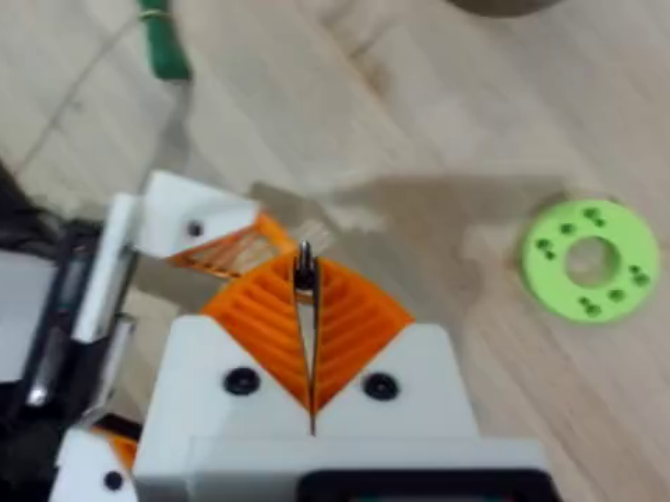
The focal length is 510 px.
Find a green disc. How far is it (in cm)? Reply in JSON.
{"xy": [579, 221], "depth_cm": 36.0}
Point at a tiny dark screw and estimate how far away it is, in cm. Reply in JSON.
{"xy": [242, 378], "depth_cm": 14.4}
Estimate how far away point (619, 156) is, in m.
0.371
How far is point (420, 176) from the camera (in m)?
0.393
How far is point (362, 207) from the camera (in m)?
0.402
